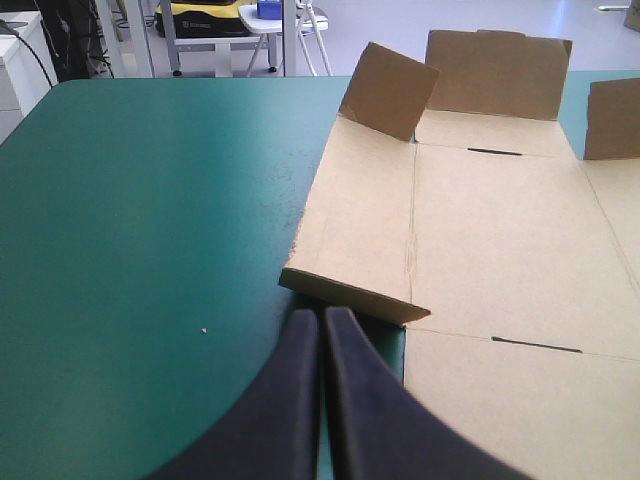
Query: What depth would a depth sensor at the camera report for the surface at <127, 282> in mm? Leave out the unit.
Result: 395
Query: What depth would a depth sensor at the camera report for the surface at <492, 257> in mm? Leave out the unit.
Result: 425
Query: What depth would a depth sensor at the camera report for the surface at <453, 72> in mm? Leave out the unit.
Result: 631
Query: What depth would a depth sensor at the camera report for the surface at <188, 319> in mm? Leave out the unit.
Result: 366
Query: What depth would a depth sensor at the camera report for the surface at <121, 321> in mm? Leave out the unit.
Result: 363
